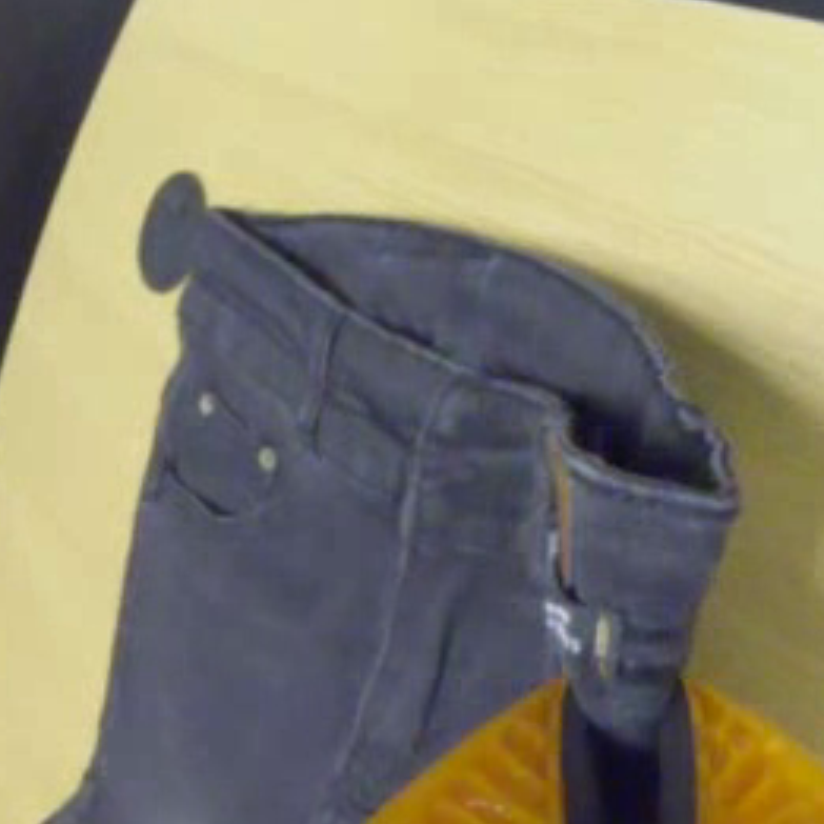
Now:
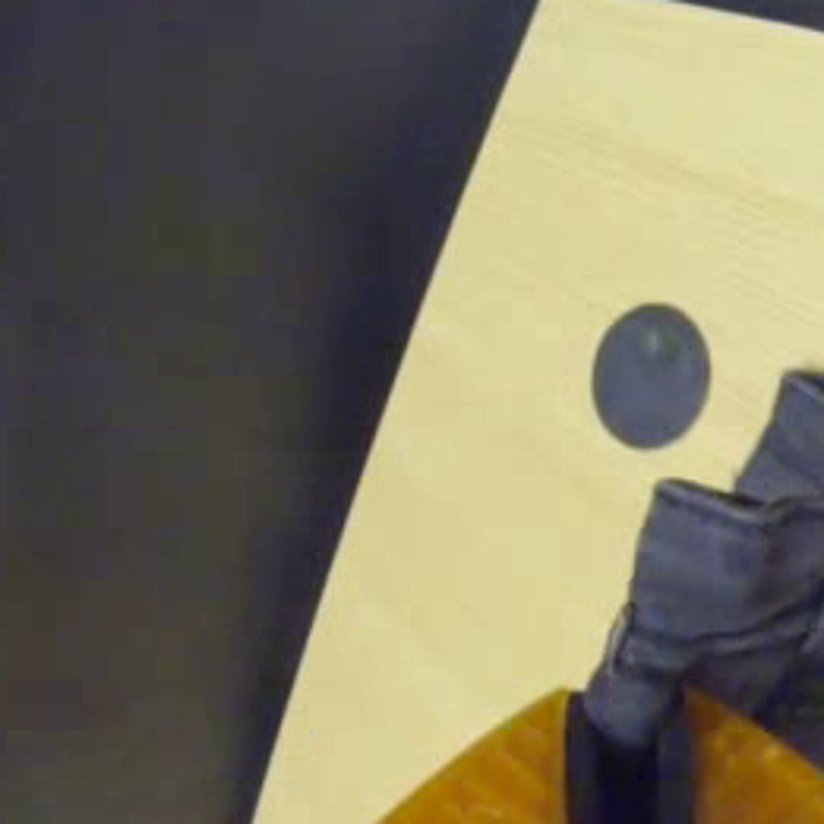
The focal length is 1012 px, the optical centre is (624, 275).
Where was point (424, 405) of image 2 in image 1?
[45, 290]
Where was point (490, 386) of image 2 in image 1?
[84, 266]
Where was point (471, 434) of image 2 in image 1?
[70, 309]
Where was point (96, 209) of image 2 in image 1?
out of view
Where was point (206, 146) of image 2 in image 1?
out of view
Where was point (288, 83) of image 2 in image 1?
out of view
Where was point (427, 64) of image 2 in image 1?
out of view
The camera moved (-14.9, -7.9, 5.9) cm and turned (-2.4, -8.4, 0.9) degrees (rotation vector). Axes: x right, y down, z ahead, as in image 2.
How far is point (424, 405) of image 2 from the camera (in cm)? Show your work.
Same point in image 1: (45, 290)
Lens distortion: too large to triangulate
Depth by eye ~ 48.2 cm
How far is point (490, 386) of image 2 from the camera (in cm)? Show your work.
Same point in image 1: (84, 266)
Lens distortion: too large to triangulate
Depth by eye ~ 45.2 cm
